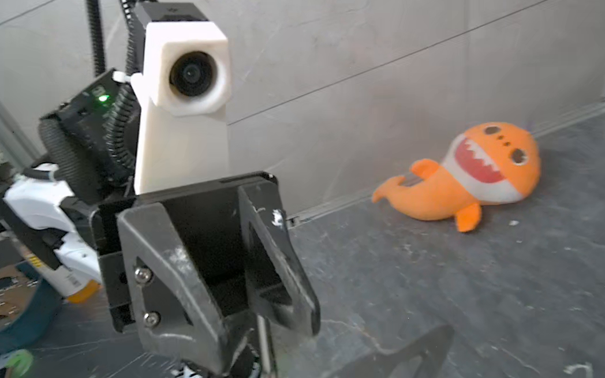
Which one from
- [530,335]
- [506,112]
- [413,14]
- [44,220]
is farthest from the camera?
[506,112]

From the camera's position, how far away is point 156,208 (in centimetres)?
17.3

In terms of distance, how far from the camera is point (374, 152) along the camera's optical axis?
0.754m

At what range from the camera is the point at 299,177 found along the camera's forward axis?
2.457 feet

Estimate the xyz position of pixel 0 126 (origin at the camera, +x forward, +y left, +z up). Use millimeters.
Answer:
(563, 460, 89)

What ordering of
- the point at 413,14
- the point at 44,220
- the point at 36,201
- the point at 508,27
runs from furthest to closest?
the point at 508,27 > the point at 413,14 > the point at 44,220 > the point at 36,201

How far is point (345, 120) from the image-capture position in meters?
0.708

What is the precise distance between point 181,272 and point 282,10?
526 mm

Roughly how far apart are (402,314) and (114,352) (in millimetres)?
447

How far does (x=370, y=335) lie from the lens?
1.659 feet

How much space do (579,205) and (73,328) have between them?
824mm

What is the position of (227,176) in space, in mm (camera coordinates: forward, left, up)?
(218, 44, 6)

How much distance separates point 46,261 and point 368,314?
0.428 meters

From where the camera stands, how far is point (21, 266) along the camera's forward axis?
28.28 inches

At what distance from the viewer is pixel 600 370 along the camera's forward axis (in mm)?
416

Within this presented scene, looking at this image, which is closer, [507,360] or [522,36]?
[507,360]

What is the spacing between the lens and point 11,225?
17.43 inches

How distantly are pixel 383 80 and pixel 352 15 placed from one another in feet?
0.386

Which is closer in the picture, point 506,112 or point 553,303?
point 553,303

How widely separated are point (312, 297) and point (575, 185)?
60.1 centimetres

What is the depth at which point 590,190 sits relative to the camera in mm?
589

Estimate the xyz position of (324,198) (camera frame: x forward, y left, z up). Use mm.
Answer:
(785, -38, -21)

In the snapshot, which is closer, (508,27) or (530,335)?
(530,335)
